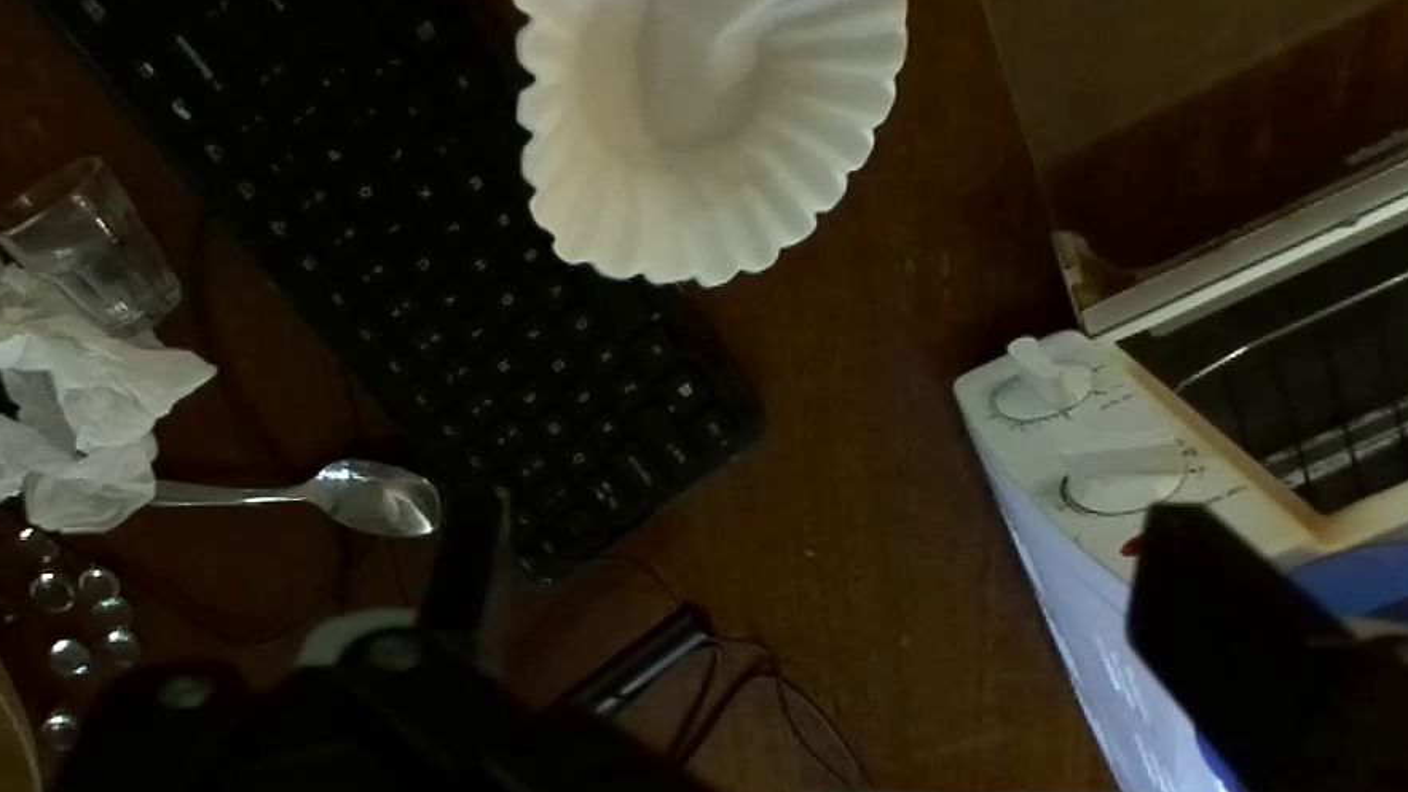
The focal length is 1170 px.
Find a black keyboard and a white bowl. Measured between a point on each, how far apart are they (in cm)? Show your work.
Black keyboard: pixel (332, 141), depth ≈ 47.0 cm
White bowl: pixel (708, 69), depth ≈ 48.3 cm
Offset across the image ≈ 15.6 cm
Depth offset = 48.3 − 47.0 = 1.3 cm
Distance = √(offset across the image² + depth offset²) = √(15.6² + 1.3²) = 15.7 cm
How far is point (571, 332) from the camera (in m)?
0.511
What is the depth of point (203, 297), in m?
0.514
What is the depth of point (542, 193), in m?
0.456
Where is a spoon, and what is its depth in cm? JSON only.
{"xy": [373, 496], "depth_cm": 54.3}
